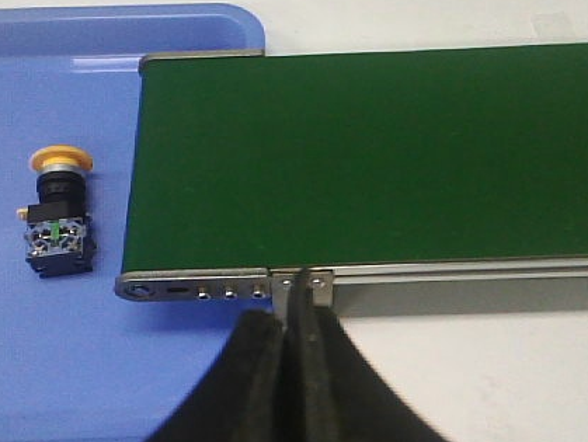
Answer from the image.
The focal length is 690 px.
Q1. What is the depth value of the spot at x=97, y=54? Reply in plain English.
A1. It's roughly 51.7cm from the lens.

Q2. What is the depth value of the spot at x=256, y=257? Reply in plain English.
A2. It's roughly 35.8cm from the lens.

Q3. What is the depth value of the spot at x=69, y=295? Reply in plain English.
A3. It's roughly 41.8cm from the lens.

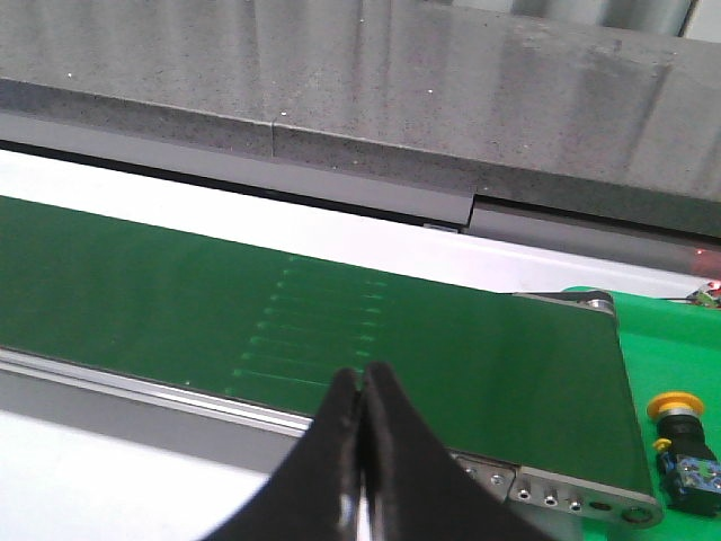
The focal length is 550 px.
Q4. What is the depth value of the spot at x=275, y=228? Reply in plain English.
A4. It's roughly 60.2cm from the lens.

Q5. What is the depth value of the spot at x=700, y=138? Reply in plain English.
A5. It's roughly 64.8cm from the lens.

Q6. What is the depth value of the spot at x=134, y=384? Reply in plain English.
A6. It's roughly 34.5cm from the lens.

